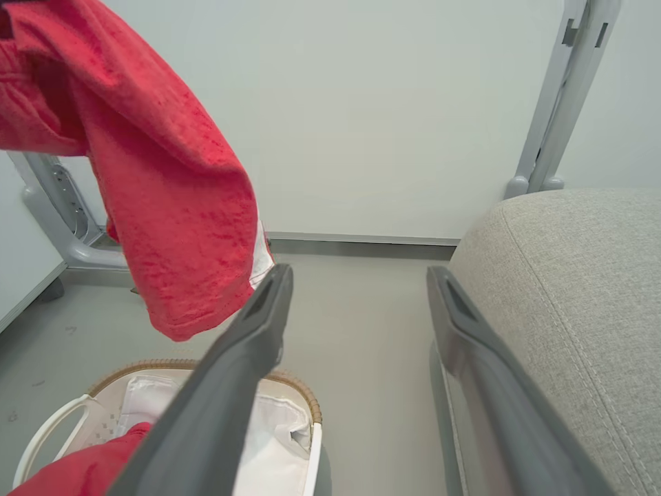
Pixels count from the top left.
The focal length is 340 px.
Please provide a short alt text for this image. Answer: A gripper's two grey fingers extend over a grey floor, with red fabric and a basket on the left and a grey upholstered piece on the right.
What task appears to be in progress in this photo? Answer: Sorting or moving laundry
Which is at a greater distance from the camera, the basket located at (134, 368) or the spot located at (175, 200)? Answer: basket
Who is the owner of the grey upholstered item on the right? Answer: The owner of the upholstered item cannot be determined from the photo.
